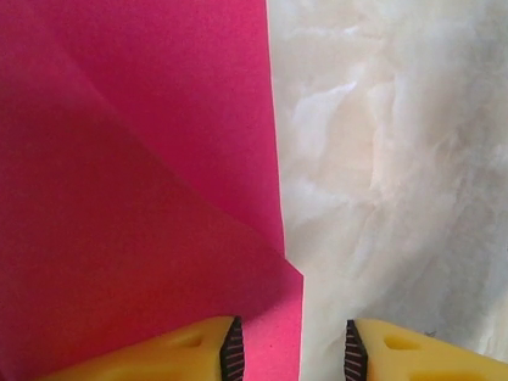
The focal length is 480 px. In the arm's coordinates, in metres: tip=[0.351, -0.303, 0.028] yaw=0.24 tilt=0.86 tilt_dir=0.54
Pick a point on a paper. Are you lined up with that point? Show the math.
Paper: at (94, 186)
Where the gripper would land if lowered straight down: (260, 323)
Offset right in the image ≈ -0.031 m
Offset up in the image ≈ 0.035 m
Image right, in the arm's axes = (cos(yaw), sin(yaw)) = (cos(0.24), sin(0.24)) = (0.971, 0.238)
Image up, in the arm's axes = (-sin(yaw), cos(yaw)) = (-0.238, 0.971)
Move = offset right * image right + offset up * image up = -0.031 * (0.971, 0.238) + 0.035 * (-0.238, 0.971) = (-0.038, 0.027) m
Goal = tip + move = (0.351, -0.303) + (-0.038, 0.027) = (0.313, -0.276) m
Distance to move = sqrt((-0.038)^2 + 0.027^2) = 0.047 m
Lined up (within 0.02 m)? 0.047 >= 0.02, so no
